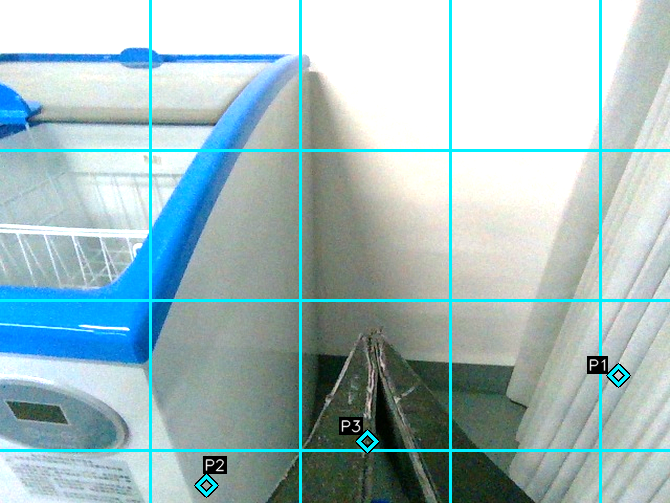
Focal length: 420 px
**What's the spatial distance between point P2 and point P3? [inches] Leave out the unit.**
12.5

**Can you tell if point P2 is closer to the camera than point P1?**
yes

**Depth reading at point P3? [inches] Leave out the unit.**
2.6

